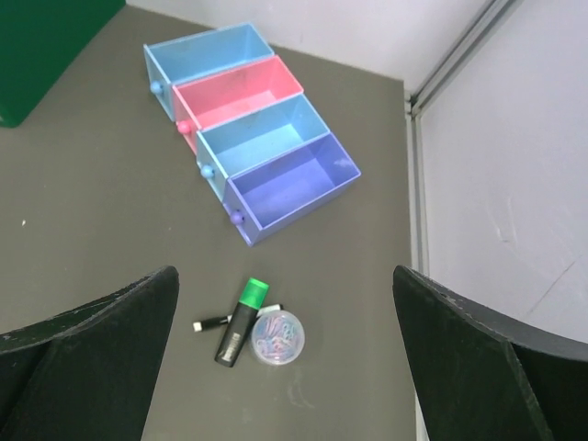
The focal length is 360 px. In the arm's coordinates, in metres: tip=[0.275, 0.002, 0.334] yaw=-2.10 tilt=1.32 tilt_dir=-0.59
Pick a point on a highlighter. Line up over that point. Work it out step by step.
Highlighter: at (237, 331)
Spot straight below the gripper: (224, 349)
Gap right in the picture ≈ 0.013 m
Gap up in the picture ≈ 0.020 m
Picture right, in the arm's axes = (cos(yaw), sin(yaw)) = (cos(-2.10), sin(-2.10)) = (-0.505, -0.863)
Picture up, in the arm's axes = (-sin(yaw), cos(yaw)) = (0.863, -0.505)
Move = gap right * picture right + gap up * picture up = 0.013 * (-0.505, -0.863) + 0.020 * (0.863, -0.505) = (0.011, -0.021) m
Target = tip + move = (0.275, 0.002) + (0.011, -0.021) = (0.286, -0.019) m
Distance to move = sqrt(0.011^2 + (-0.021)^2) = 0.024 m
Lined up before moving (within 0.02 m)? 0.024 >= 0.02, so no
